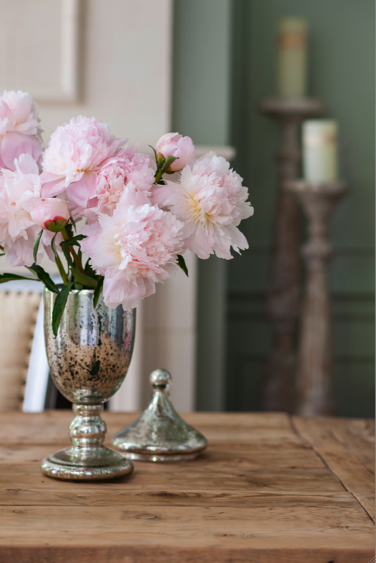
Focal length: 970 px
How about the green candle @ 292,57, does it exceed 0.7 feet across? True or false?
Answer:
false
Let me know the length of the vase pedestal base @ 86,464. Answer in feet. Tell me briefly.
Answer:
Probably 0.4 feet.
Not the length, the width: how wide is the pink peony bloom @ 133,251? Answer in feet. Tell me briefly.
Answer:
Around 0.4 feet across.
